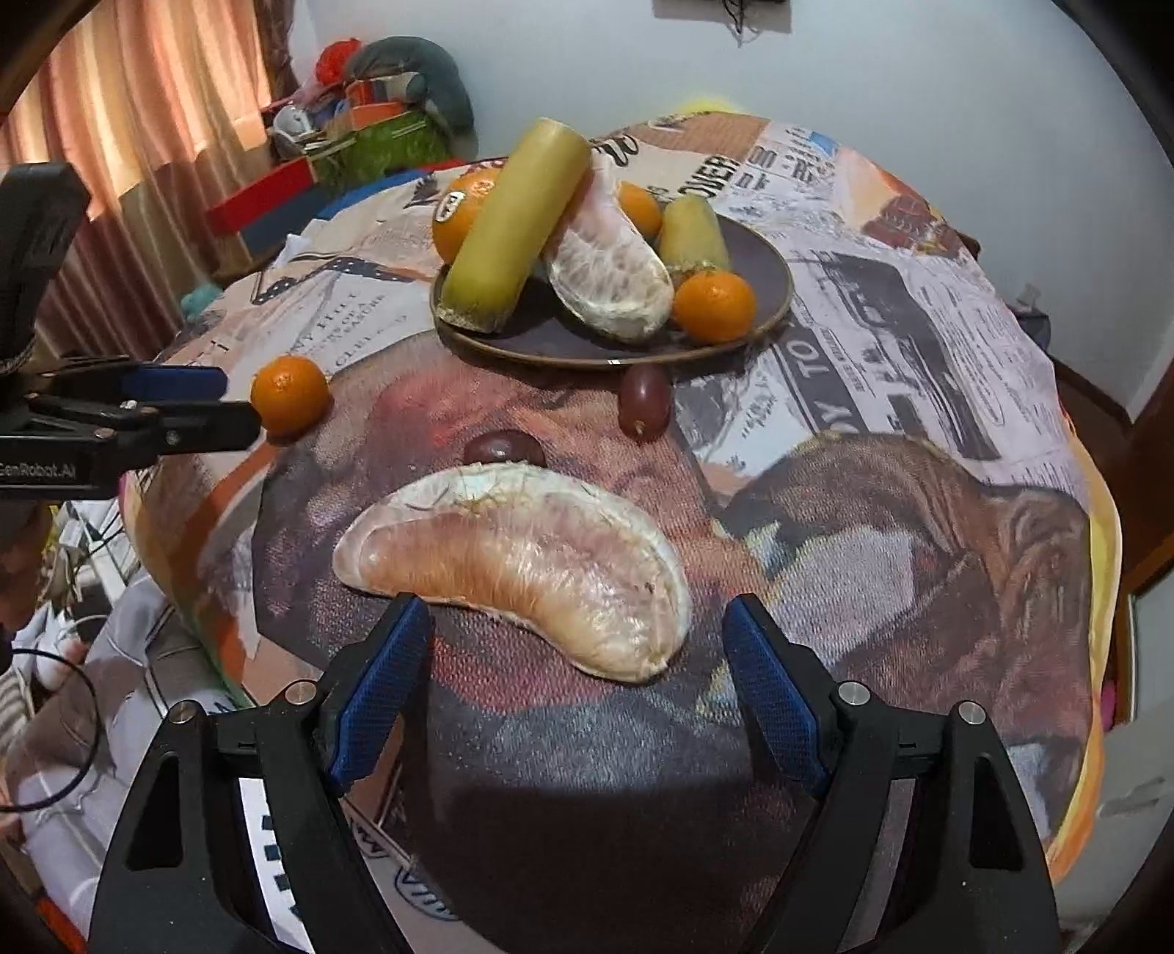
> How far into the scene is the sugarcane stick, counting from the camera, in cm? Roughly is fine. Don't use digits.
Seventeen centimetres
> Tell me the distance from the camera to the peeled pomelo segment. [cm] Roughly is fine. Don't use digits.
Eleven centimetres
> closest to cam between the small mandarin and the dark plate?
The small mandarin
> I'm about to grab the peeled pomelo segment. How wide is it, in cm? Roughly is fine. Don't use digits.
Four centimetres
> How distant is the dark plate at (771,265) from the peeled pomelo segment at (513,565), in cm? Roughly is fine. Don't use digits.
Twenty-one centimetres
